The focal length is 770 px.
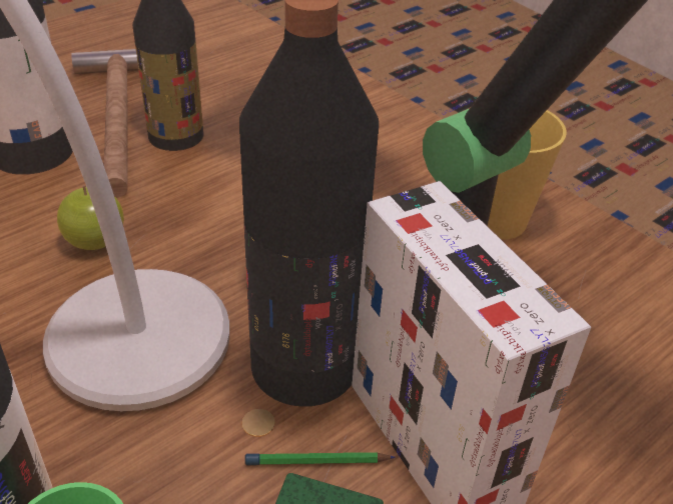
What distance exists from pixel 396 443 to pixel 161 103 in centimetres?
45.7

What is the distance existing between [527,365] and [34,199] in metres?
0.57

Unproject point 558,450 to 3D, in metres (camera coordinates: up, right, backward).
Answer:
(-0.149, 0.166, -0.584)

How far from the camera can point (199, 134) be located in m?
0.88

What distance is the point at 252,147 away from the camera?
18.27 inches

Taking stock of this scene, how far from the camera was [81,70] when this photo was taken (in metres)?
0.98

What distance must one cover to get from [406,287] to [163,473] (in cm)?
22.8

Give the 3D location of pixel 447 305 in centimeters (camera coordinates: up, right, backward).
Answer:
(-3.1, 6.3, -44.3)

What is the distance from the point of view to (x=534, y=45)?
0.47 metres

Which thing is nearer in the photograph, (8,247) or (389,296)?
(389,296)

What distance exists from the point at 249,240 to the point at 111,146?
36.7 cm

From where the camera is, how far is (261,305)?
0.55 meters

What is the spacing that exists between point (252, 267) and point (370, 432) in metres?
0.16

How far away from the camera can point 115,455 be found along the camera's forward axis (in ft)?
1.85

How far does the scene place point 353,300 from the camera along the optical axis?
0.55 metres

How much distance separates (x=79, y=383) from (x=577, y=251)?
1.563ft

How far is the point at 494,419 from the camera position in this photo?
43.6 centimetres

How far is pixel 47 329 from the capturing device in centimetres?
63.3

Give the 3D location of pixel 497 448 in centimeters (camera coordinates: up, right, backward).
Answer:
(-11.7, 9.5, -46.2)
